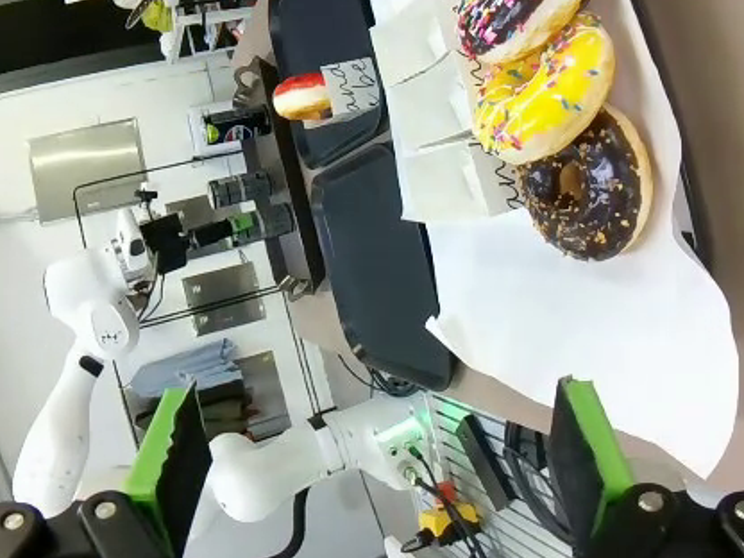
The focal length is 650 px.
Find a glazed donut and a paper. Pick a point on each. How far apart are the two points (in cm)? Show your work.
Glazed donut: pixel (303, 95), depth ~ 64.6 cm
Paper: pixel (630, 329), depth ~ 36.1 cm
Difference across the image ~ 28.7 cm
Depth difference = 64.6 - 36.1 = 28.5 cm
Distance = sqrt(difference across the image**2 + depth difference**2) = sqrt(28.7**2 + 28.5**2) = 40.4 cm
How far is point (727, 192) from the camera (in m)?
0.313
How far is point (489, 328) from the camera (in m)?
0.500
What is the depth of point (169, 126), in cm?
302.7
